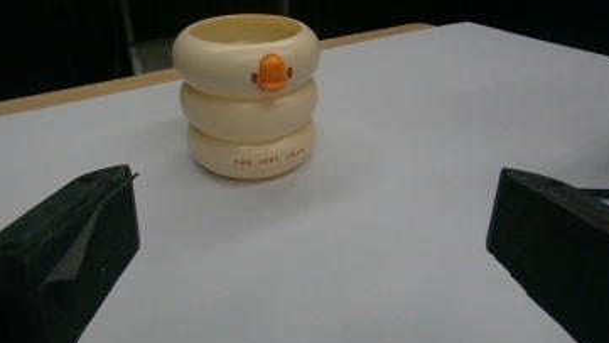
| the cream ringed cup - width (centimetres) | 9.7 |
